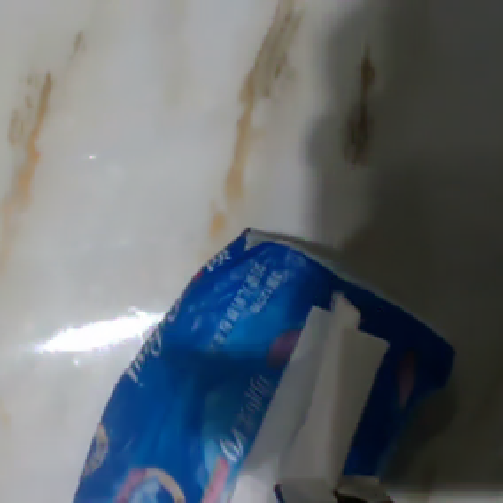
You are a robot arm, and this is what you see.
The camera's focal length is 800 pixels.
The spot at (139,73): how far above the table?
0 centimeters
